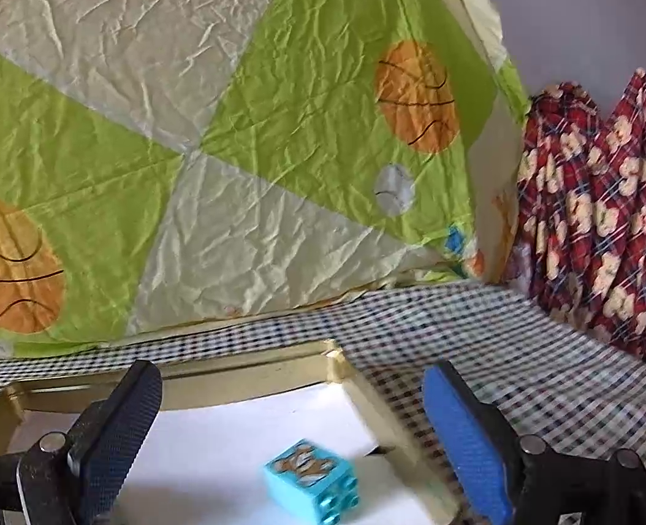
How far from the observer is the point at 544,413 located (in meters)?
0.233

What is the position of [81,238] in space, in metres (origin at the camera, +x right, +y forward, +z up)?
(-0.251, 0.335, 0.025)

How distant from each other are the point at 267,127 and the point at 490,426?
0.384 meters

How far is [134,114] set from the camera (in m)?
0.336

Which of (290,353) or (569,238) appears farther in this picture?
(569,238)

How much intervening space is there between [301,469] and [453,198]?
0.430m

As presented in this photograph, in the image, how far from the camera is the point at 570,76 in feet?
2.012

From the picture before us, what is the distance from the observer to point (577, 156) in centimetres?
54.7

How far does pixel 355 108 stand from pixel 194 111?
193 mm

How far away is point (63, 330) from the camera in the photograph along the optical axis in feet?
1.132

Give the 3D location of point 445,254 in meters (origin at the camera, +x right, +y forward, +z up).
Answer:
(0.175, 0.520, 0.011)

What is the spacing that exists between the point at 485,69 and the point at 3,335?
2.616 ft

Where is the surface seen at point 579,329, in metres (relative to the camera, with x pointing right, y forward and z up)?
(0.451, 0.542, -0.116)

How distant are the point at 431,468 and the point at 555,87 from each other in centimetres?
74.5

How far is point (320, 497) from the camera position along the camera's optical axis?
15.5cm

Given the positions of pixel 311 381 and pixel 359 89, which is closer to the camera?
pixel 311 381

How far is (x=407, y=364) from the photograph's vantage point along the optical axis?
1.098 ft

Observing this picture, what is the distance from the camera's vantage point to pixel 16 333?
12.58 inches

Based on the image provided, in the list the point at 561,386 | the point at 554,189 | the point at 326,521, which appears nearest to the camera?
the point at 326,521

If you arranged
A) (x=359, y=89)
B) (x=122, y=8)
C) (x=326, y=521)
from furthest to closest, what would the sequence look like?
(x=359, y=89) > (x=122, y=8) > (x=326, y=521)

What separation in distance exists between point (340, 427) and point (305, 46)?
401 millimetres

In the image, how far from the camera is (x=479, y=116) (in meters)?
0.543
